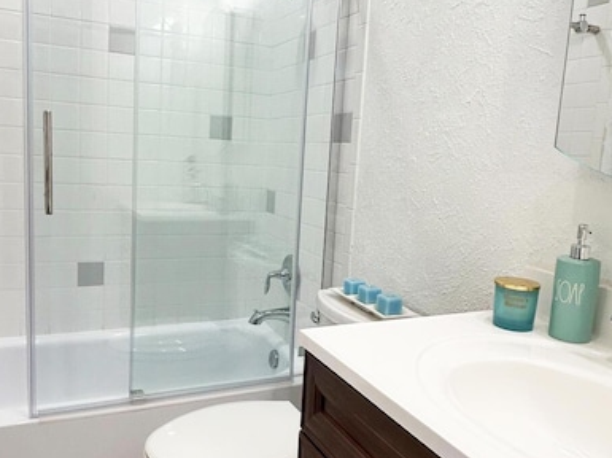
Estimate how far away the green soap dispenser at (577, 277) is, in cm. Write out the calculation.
Opposite edges: (583, 224), (570, 344)
Real span ≈ 21.9 cm
Span in pixels = √((583 − 570)² + (344 − 224)²) = 121 px
Focal length ≈ 540 px
Distance = focal length × real span / span in pixels = 540 × 21.9 / 121 = 97.7 cm
